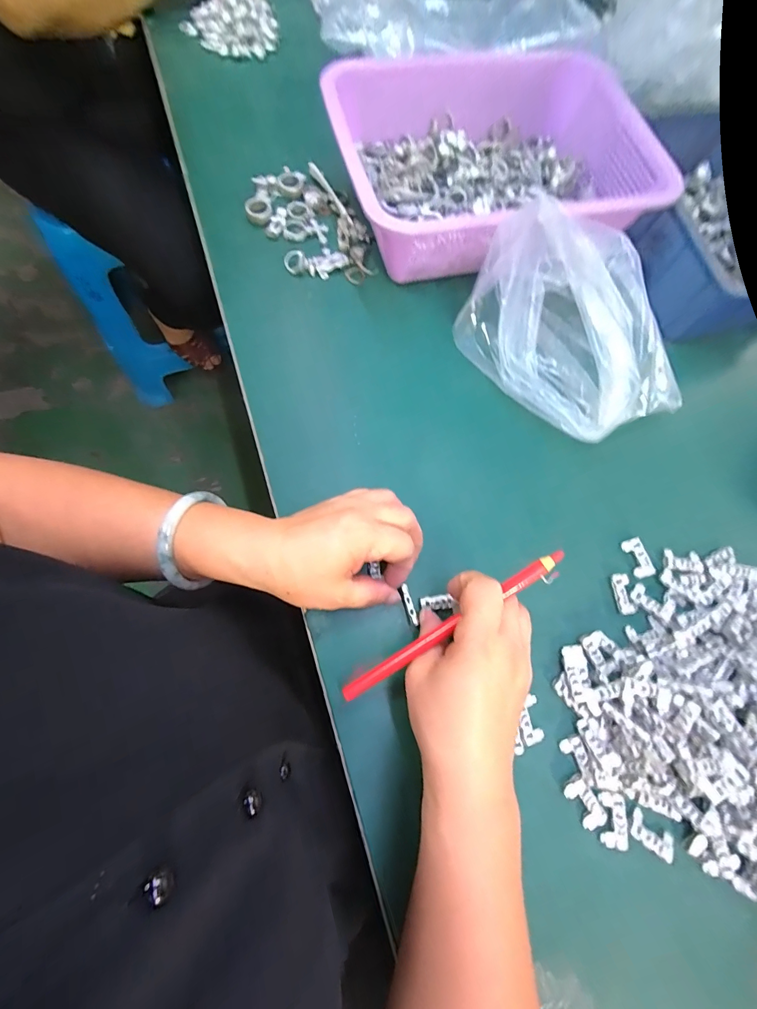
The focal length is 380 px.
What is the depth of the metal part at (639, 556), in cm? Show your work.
Edge pixels: (629, 538), (648, 578)
Physical size: about 3.6 cm
Size in pixels = sqrt((648 - 629)^2 + (578 - 538)^2) = 44 px
Depth = focal length * physical size / size in pixels = 380 * 3.6 / 44 = 31.1 cm
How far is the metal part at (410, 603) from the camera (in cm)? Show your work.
Edge pixels: (401, 584), (417, 628)
Physical size: about 3.5 cm
Size in pixels = sqrt((417 - 401)^2 + (628 - 584)^2) = 47 px
Depth = focal length * physical size / size in pixels = 380 * 3.5 / 47 = 28.3 cm
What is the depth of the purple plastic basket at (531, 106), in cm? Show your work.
Edge pixels: (345, 169), (679, 169)
Physical size: about 33.4 cm
Size in pixels = 679 - 345 = 334 px
Depth = focal length * physical size / size in pixels = 380 * 33.4 / 334 = 38.0 cm
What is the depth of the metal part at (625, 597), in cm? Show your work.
Edge pixels: (618, 573), (628, 615)
Physical size: about 3.5 cm
Size in pixels = sqrt((628 - 618)^2 + (615 - 573)^2) = 43 px
Depth = focal length * physical size / size in pixels = 380 * 3.5 / 43 = 30.9 cm
